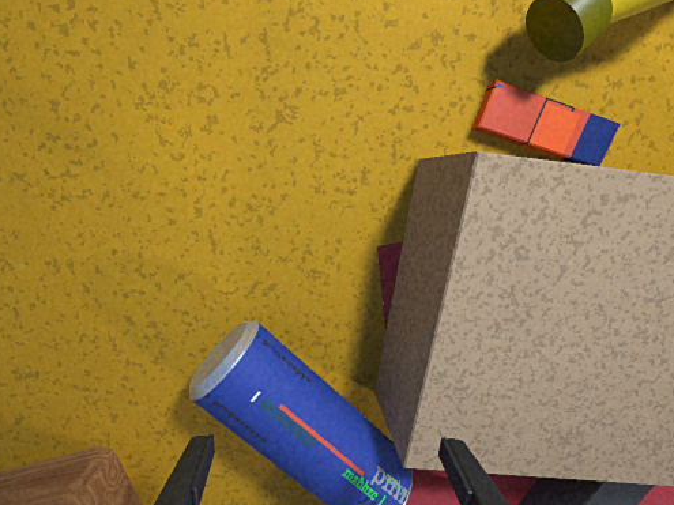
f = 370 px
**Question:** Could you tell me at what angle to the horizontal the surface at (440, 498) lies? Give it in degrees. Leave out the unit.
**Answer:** 90

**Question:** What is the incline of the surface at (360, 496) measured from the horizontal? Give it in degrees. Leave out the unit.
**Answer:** 5

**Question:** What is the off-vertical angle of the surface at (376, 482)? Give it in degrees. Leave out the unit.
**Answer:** 61

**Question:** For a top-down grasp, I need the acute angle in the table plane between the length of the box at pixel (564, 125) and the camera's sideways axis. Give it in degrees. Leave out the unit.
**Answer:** 18

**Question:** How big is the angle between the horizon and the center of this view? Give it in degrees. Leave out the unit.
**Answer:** 77

